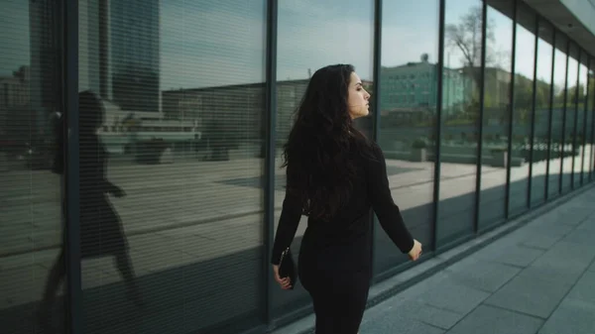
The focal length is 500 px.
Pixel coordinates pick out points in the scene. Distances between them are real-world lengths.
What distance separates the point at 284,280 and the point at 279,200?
5.42ft

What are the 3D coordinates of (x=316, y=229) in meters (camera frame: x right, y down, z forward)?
(0.09, 0.30, 2.36)

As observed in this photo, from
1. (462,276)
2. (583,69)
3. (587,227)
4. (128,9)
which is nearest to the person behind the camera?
(128,9)

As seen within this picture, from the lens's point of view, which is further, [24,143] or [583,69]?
[583,69]

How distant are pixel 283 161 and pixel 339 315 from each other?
1911mm

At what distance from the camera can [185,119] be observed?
3232 mm

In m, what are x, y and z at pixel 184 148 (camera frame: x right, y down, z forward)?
(-0.73, -0.12, 3.24)

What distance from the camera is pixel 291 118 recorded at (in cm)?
410

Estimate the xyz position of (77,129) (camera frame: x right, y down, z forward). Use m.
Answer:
(-1.17, -0.20, 2.66)

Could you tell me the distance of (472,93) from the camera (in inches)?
288

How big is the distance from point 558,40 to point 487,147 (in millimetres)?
5164

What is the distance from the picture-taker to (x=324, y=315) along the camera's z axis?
2318 mm

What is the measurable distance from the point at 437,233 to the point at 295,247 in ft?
9.38

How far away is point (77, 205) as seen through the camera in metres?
2.71

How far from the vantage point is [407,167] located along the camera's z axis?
19.0 ft

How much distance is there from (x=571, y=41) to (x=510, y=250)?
7.73m

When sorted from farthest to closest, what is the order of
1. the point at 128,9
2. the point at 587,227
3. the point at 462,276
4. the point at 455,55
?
1. the point at 587,227
2. the point at 455,55
3. the point at 462,276
4. the point at 128,9

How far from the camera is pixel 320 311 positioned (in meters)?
2.34

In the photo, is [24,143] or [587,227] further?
[587,227]

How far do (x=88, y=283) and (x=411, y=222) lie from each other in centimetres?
402

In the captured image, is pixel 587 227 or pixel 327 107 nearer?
pixel 327 107

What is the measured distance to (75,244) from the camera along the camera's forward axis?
2717mm

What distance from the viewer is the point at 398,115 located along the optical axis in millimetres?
5496
